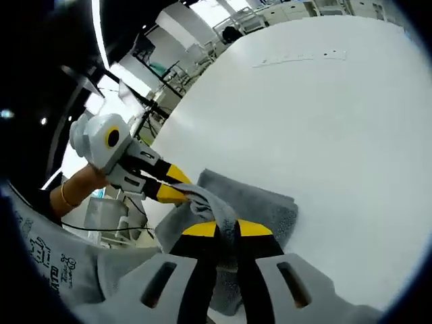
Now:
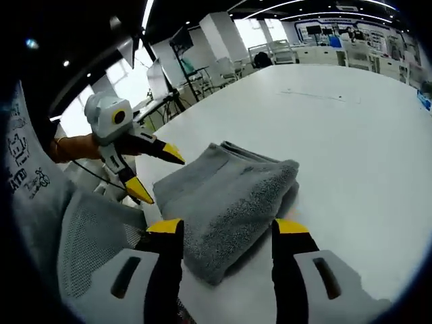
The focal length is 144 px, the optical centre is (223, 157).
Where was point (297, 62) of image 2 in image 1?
[267, 25]
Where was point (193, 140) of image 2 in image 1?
[180, 156]
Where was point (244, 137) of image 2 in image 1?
[228, 143]
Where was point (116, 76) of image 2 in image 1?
[96, 107]
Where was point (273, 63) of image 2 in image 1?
[242, 33]
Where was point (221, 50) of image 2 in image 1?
[187, 39]
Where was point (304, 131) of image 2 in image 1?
[295, 118]
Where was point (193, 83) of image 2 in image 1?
[170, 82]
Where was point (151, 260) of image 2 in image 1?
on the gripper
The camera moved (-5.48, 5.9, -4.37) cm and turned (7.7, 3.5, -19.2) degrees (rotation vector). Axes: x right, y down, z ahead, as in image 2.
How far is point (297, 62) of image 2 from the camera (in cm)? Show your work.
Match in image 1: (267, 25)
Lens distortion: too large to triangulate
Depth by eye ≈ 203.8 cm
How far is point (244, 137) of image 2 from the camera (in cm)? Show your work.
Match in image 1: (228, 143)
Lens distortion: small
With the camera's turn undone = (228, 143) rotated by (-7.7, -3.5, 19.2) degrees = (220, 163)
Parallax in y = 163 - 137 = 26 px
Pixels from centre = 163 - 157 = 6 px
Depth = (focal length * move down - pixels from centre * move ahead) / parallax = (144 * 5.9 - 6 * (-4.37)) / 26 = (849.6 - (-26.22)) / 26 = 875.82 / 26 = 33.7 cm
